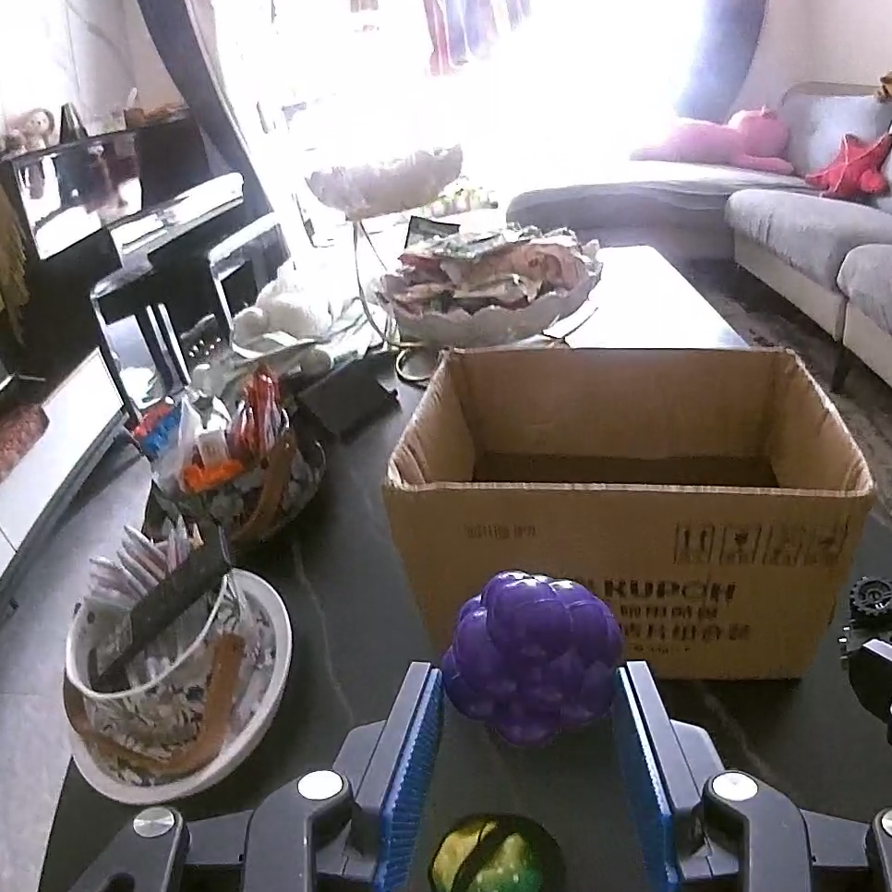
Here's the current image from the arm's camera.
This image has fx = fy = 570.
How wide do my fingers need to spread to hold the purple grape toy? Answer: Looks like 1.4 inches.
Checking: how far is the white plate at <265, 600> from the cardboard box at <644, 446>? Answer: 11.7 inches or so.
